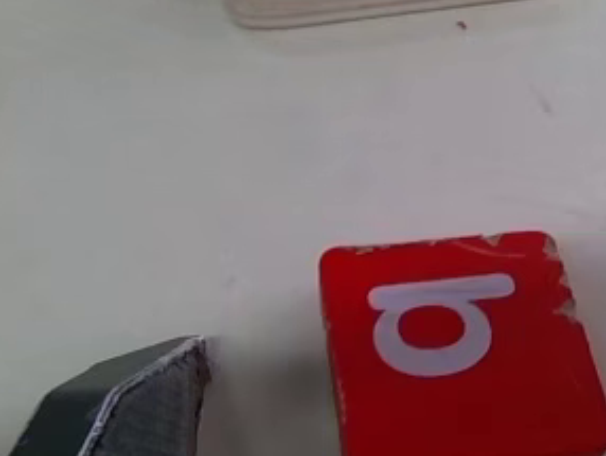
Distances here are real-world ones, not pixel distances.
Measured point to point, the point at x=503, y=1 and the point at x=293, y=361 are 0.072m apart.
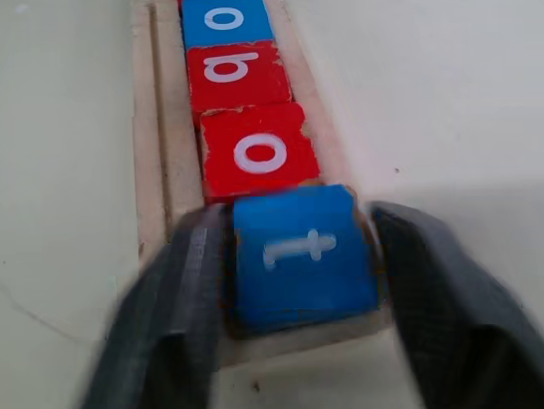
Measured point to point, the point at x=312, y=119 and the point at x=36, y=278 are 0.089m apart.
